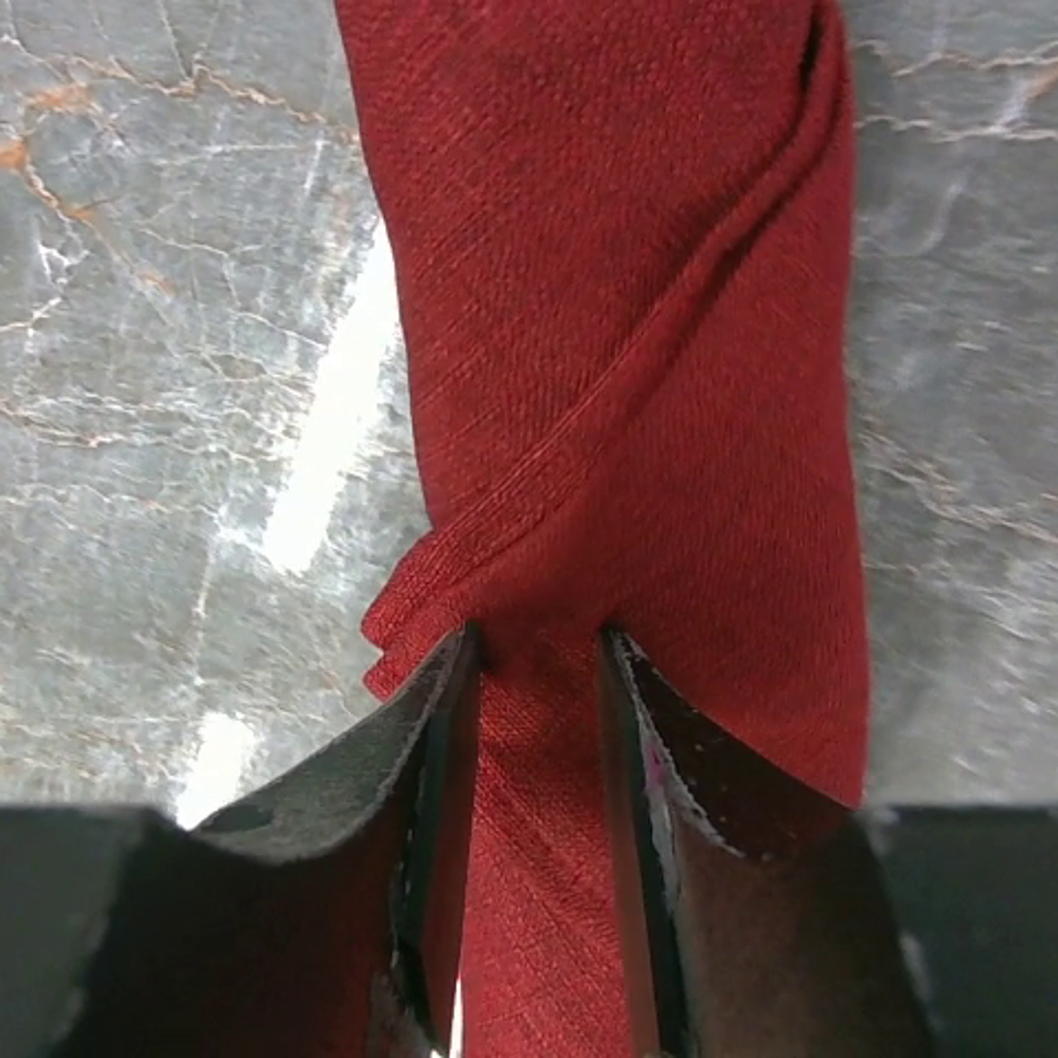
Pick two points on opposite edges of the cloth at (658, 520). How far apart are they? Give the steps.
Physical size ≈ 6.7 cm
Edges: (433, 530), (853, 512)
Size in pixels = sqrt((853 - 433)^2 + (530 - 512)^2) = 420 px
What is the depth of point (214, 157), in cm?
15.2
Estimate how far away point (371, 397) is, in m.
0.162
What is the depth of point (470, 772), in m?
0.128
